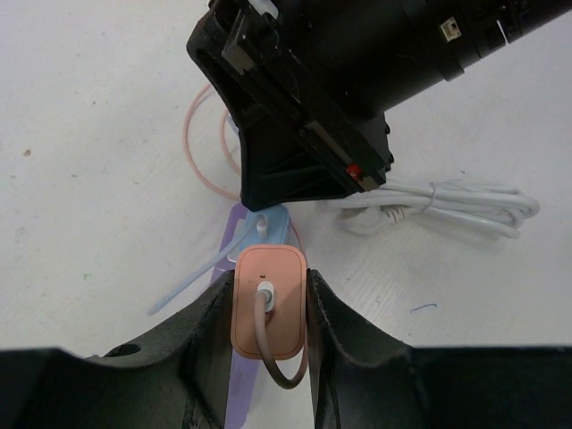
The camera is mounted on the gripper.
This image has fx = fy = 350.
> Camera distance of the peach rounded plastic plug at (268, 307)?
Around 4.9 inches
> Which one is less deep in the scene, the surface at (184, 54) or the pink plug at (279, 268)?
The pink plug at (279, 268)
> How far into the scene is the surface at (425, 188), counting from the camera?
Around 11.1 inches
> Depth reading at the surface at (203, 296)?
Around 4.4 inches
